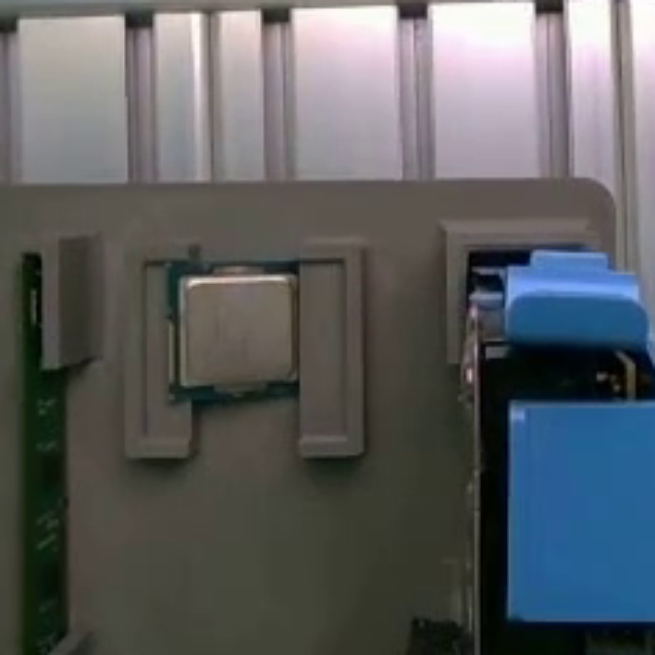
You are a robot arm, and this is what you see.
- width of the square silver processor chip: 3.1 centimeters
